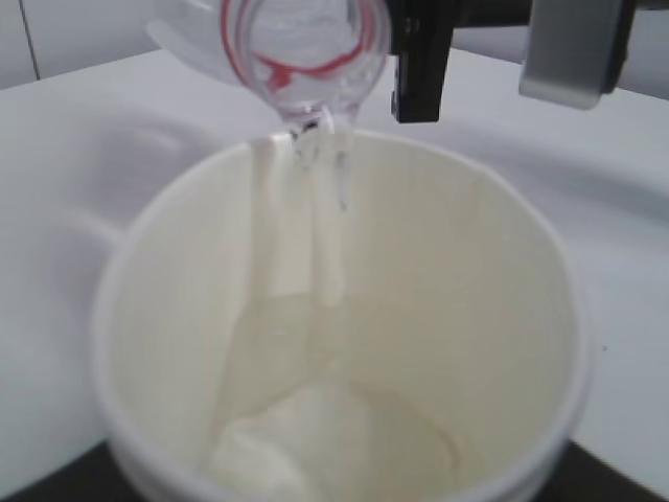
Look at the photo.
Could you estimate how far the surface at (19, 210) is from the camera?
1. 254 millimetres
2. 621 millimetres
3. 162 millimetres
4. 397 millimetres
1

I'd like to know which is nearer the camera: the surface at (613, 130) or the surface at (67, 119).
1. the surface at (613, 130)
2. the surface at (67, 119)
2

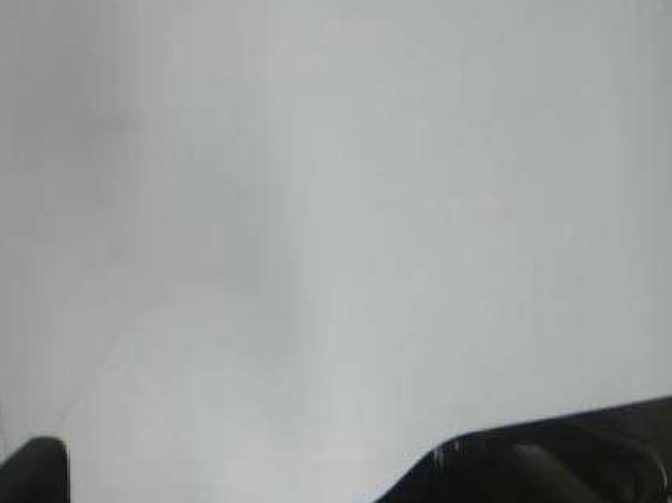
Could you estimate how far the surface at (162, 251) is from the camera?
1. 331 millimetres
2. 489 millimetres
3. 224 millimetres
1

